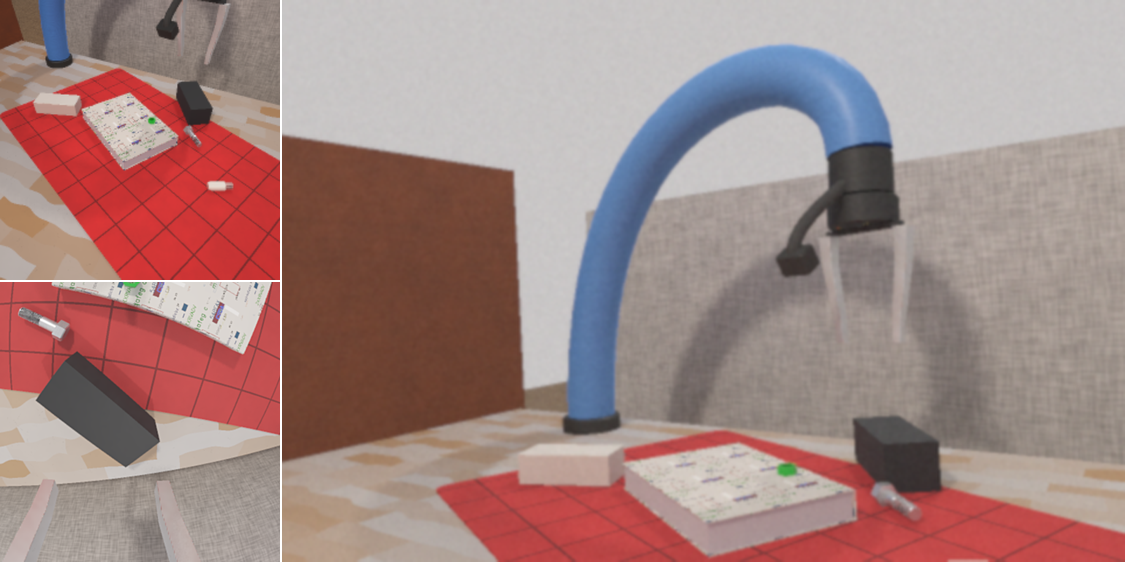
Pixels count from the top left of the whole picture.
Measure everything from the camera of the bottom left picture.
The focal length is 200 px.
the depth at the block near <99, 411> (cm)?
18.7
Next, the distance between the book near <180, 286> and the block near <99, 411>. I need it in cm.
14.4
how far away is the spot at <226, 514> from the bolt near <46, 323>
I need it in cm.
52.8
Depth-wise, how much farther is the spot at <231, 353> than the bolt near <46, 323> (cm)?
4.3
